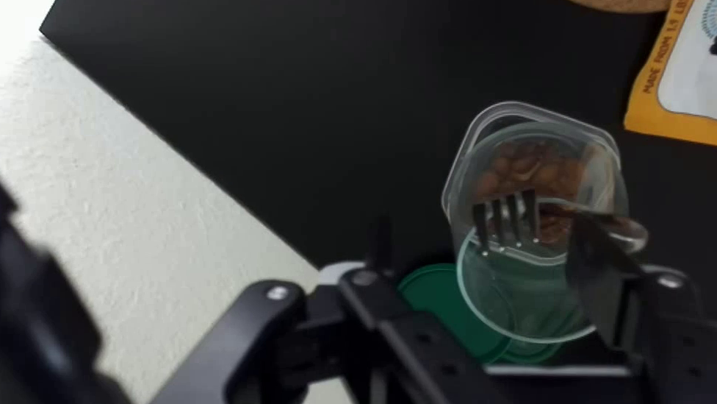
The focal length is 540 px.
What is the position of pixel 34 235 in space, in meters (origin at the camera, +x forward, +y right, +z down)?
(0.251, -0.146, 0.015)

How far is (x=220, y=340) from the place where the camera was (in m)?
0.101

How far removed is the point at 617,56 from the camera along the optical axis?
11.71 inches

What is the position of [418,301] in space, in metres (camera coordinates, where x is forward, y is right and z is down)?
(0.390, 0.044, 0.072)

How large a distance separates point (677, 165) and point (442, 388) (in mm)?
301

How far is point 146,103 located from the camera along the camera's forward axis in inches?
14.40

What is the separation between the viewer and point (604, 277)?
5.48 inches

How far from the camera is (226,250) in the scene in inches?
13.42

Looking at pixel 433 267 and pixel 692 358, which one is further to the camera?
pixel 433 267

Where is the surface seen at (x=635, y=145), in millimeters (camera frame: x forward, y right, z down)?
(317, 167, -34)

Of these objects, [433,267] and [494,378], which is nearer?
[494,378]

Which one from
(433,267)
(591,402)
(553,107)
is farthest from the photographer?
(433,267)

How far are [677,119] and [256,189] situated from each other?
270 mm

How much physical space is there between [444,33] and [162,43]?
17.9 cm

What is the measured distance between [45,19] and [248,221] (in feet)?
0.599

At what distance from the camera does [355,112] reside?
1.124 feet

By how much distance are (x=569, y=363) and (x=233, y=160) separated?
11.09 inches

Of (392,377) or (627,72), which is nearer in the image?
(392,377)

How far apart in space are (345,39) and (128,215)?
16.0cm

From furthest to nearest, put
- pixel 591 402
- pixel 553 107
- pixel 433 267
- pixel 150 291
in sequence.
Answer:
1. pixel 433 267
2. pixel 553 107
3. pixel 150 291
4. pixel 591 402

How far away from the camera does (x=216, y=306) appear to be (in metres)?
0.303

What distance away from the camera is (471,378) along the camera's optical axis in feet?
0.276

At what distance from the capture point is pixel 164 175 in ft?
1.131
